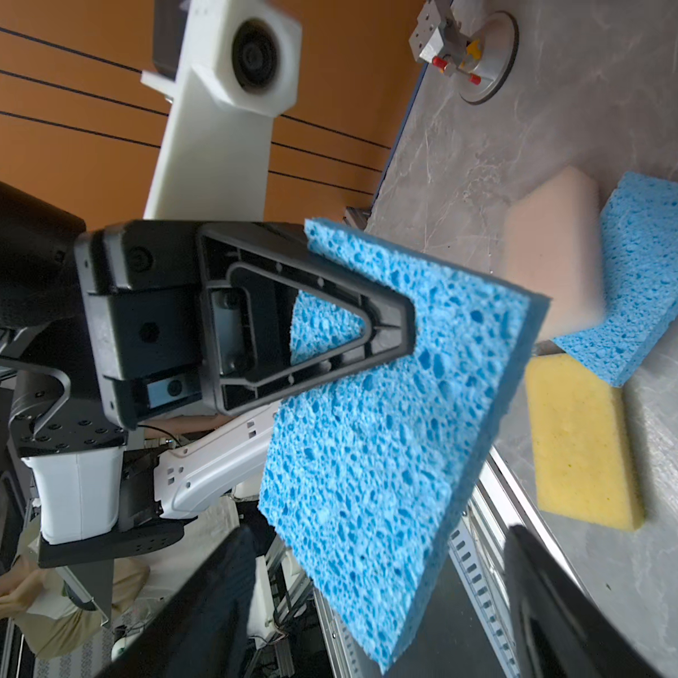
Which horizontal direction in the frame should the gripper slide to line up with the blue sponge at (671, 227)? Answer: Right.
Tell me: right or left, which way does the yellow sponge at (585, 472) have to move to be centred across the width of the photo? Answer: Left.
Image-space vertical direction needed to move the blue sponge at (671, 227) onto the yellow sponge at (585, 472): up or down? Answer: Down.
